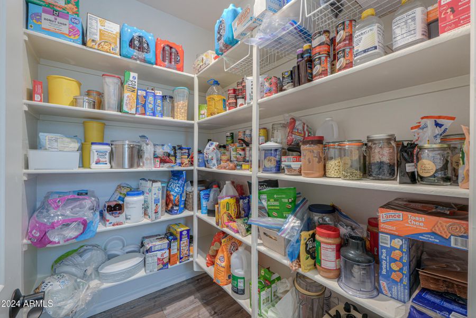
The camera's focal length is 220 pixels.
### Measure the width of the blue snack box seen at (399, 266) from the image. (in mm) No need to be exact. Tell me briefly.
Somewhere near 132 millimetres.

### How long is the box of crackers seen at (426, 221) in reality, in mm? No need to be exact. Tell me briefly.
I'd say 289 millimetres.

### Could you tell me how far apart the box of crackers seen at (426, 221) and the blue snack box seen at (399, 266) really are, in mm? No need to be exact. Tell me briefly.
Roughly 182 millimetres.

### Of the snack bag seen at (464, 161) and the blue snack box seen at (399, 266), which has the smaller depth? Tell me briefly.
The snack bag sits closer.

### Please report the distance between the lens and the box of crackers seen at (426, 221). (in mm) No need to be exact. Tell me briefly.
About 683 millimetres from the camera.

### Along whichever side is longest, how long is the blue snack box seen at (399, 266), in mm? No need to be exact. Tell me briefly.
223 millimetres or so.

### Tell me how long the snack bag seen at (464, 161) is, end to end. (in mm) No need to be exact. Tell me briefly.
Estimated 171 millimetres.

